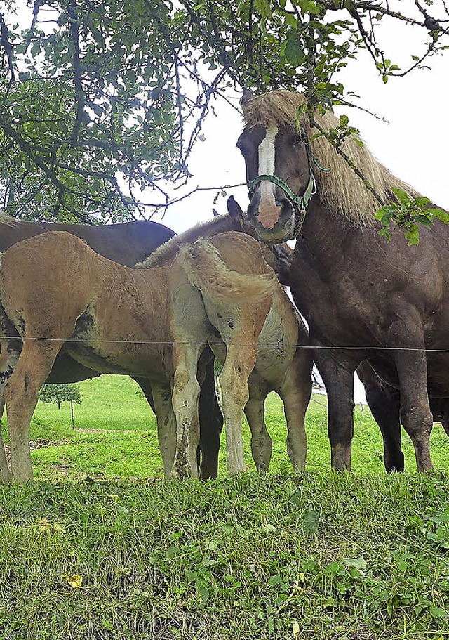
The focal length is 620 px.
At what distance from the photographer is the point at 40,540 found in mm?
3646

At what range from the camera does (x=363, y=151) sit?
17.7 feet

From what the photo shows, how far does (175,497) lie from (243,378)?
1.18 metres

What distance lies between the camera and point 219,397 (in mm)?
6660

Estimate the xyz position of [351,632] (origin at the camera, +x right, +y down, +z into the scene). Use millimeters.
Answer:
(618, 1516, 2998)

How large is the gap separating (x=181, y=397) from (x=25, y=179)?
5.75 m

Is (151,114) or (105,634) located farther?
(151,114)

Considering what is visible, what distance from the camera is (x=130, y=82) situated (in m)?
7.03

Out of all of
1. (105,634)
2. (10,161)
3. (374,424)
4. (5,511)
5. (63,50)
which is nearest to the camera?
(105,634)

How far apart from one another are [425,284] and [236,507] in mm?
2416

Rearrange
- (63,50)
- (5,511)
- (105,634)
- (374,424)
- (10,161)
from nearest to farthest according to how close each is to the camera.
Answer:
(105,634)
(5,511)
(63,50)
(10,161)
(374,424)

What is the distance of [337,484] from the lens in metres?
4.13

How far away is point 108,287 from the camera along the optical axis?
207 inches

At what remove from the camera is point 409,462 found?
1173cm

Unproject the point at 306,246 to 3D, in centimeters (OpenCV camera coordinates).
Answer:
(70, -64, 532)

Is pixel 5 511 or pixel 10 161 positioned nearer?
pixel 5 511

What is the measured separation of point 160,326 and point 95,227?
2.02 meters

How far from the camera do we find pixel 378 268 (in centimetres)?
500

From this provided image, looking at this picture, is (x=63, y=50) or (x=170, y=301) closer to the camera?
(x=170, y=301)

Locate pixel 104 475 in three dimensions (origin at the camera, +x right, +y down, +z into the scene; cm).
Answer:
(-194, 251, 1000)

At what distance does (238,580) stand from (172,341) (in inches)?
90.9

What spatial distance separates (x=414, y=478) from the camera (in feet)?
13.9

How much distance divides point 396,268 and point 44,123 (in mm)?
5085
